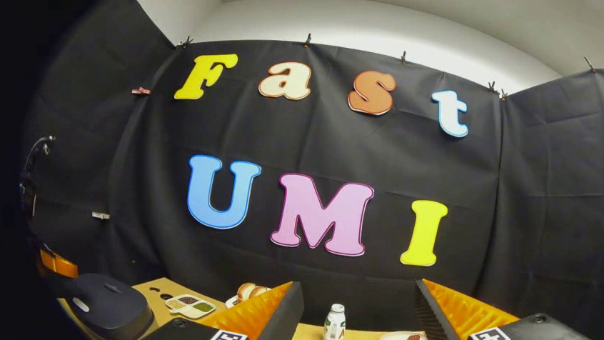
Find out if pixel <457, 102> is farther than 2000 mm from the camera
No

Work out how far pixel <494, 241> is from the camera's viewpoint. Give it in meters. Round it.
0.70 m

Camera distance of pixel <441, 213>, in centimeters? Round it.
81 cm

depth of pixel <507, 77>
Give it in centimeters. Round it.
105 cm

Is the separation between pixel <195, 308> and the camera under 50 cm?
No

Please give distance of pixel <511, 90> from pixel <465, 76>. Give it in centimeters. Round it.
37 cm

